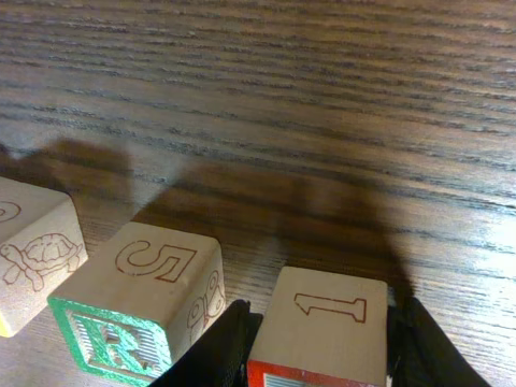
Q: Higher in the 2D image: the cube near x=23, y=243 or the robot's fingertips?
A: the cube near x=23, y=243
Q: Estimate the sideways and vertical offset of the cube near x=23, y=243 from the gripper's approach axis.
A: left by 7.4 cm, up by 2.1 cm
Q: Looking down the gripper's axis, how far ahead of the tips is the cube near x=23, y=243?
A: 0.5 cm
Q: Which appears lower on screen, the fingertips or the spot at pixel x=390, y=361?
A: the spot at pixel x=390, y=361
